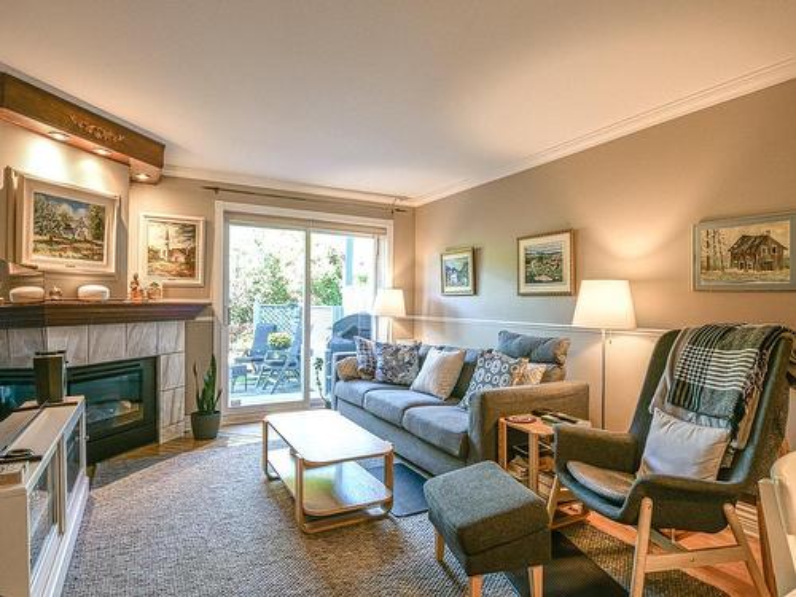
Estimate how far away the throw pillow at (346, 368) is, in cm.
436.7
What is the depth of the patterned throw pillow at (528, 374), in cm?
303.5
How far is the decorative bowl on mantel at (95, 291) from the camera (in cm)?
336.5
